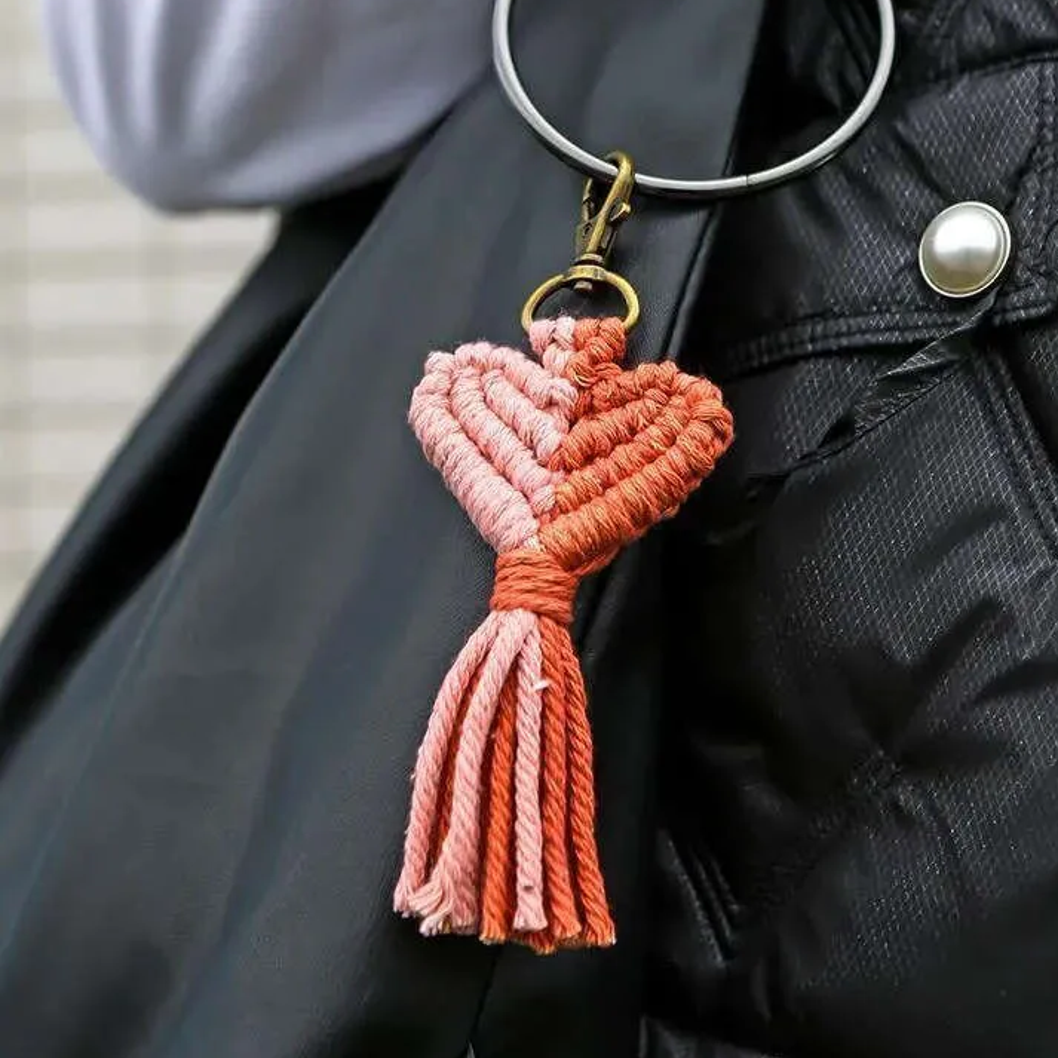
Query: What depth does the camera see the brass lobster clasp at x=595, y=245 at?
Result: 396 millimeters
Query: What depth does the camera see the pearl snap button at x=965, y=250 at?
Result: 392 millimeters
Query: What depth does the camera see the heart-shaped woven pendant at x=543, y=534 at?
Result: 373 millimeters
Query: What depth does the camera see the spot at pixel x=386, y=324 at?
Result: 417 millimeters
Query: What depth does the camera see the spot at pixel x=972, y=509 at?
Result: 389 millimeters
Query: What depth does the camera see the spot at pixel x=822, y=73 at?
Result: 426 millimeters
